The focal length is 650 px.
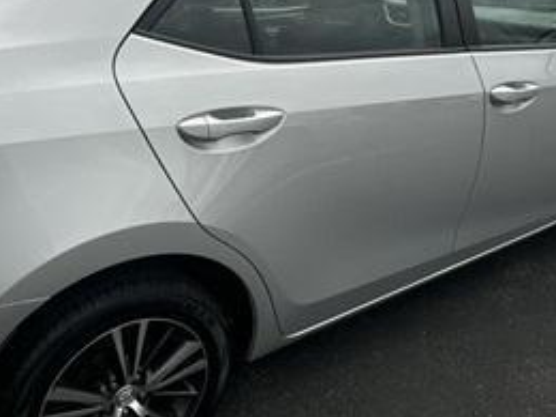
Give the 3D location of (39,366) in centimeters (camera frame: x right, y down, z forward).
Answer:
(-57, 38, 150)

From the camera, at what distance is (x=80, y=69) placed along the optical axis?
4.82ft

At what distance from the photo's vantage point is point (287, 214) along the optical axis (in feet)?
6.15

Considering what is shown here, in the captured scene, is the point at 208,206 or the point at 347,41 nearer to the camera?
the point at 208,206

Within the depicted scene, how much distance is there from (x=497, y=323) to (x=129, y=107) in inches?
76.9

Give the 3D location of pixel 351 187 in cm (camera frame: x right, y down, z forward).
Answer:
(21, -7, 202)

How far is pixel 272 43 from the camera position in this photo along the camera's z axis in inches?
72.9

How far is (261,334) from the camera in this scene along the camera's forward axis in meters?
2.03

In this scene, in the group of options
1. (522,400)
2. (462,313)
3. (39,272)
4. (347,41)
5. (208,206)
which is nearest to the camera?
(39,272)

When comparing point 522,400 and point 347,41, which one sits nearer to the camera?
point 347,41

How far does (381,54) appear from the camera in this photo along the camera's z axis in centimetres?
212

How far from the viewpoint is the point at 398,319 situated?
111 inches

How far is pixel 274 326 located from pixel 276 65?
2.60 feet

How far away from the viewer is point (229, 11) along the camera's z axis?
1774mm

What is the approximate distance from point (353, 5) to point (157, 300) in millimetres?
1150

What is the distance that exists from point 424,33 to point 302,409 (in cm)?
134

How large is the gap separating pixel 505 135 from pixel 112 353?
5.33 feet

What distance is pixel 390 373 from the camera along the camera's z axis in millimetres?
2494

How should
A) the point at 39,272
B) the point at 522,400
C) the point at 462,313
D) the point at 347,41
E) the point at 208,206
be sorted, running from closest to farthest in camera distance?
the point at 39,272
the point at 208,206
the point at 347,41
the point at 522,400
the point at 462,313

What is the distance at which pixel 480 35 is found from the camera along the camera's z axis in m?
2.44

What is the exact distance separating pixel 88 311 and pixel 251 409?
91 centimetres

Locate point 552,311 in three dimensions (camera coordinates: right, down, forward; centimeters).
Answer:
(114, 43, 299)
